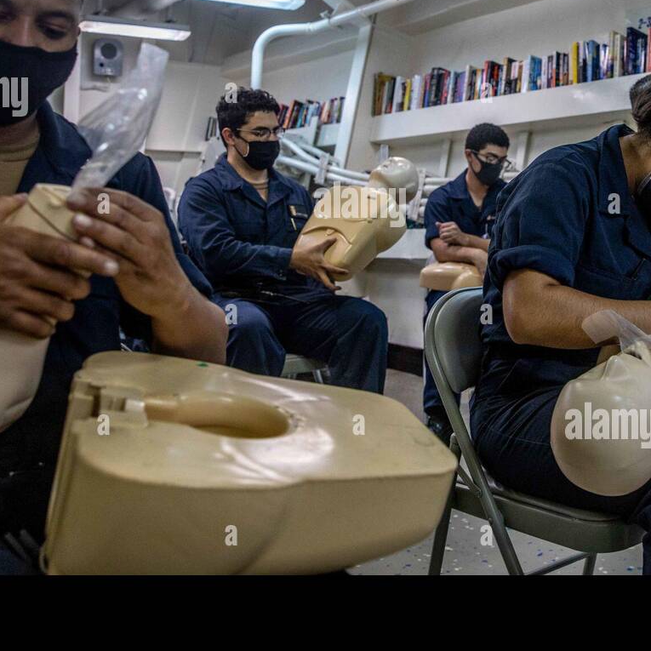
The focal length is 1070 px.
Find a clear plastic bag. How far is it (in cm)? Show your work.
Pixel: (122, 119)
Edge pixels: (84, 187), (161, 49)
Size in pixels = sqrt((161 - 84)^2 + (187 - 49)^2) = 158 px
Real size: about 20.1 cm
Depth = focal length * real size / size in pixels = 1070 * 20.1 / 158 = 136.1 cm
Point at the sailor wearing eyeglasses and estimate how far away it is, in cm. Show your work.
Pixel: (464, 230)
Edge pixels: (431, 429), (484, 123)
Size in pixels = sqrt((484 - 431)^2 + (429 - 123)^2) = 311 px
Real size: about 92.2 cm
Depth = focal length * real size / size in pixels = 1070 * 92.2 / 311 = 317.2 cm
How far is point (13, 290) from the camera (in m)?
1.308
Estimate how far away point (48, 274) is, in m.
1.312
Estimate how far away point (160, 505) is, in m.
1.211
